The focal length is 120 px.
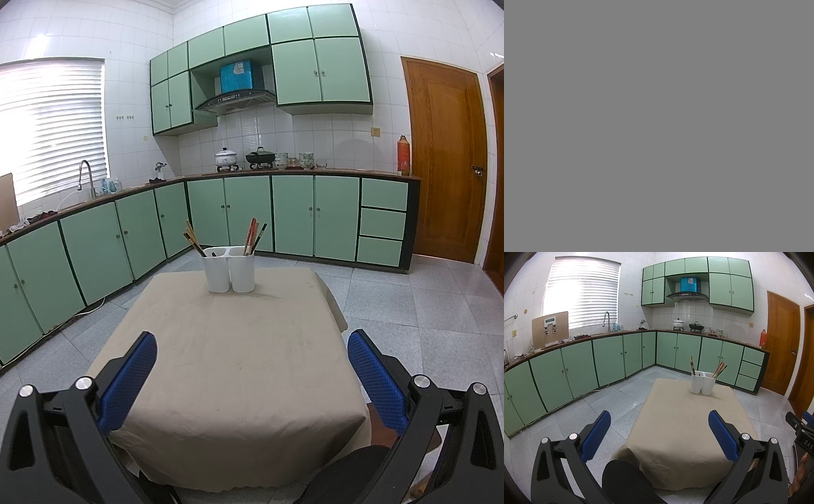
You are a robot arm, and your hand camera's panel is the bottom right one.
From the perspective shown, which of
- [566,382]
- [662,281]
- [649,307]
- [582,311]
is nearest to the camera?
[566,382]

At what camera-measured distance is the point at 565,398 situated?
1151 mm

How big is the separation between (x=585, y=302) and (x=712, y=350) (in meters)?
2.301

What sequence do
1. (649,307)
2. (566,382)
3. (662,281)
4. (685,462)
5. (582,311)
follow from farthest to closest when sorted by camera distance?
(649,307) > (662,281) > (582,311) > (566,382) > (685,462)

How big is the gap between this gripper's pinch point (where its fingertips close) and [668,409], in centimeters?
46.1

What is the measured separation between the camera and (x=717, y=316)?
196.8cm

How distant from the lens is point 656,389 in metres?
0.744

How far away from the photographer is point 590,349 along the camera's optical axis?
1309mm

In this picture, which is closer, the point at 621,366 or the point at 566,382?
the point at 566,382

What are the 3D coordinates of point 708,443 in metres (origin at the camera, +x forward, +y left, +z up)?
(0.384, -0.185, -0.248)

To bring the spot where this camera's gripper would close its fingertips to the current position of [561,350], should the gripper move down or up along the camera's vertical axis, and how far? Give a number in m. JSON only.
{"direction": "up", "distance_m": 0.359}

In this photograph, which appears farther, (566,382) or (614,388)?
(614,388)

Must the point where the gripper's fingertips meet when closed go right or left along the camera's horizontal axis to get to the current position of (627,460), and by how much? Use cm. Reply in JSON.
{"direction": "left", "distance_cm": 12.8}

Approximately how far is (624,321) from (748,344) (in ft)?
7.802

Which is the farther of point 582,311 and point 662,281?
point 662,281

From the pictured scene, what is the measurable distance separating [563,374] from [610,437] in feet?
2.974

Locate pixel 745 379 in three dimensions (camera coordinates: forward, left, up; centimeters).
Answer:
(161.6, -142.1, -1.3)

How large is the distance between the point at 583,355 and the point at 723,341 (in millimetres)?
2029

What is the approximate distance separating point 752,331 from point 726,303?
2.635ft

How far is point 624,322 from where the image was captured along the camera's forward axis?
86.45 inches

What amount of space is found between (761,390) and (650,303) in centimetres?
296.6

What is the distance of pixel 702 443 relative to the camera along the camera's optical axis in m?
0.386

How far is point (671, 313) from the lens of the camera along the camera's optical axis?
2520 millimetres

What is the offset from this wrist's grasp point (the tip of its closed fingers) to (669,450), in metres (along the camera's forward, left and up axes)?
(0.238, -0.035, -0.216)

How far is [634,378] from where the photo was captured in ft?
6.589

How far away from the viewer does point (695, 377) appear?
2.198 feet

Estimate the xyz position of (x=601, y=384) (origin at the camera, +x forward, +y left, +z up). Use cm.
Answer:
(159.4, 85.8, -8.2)
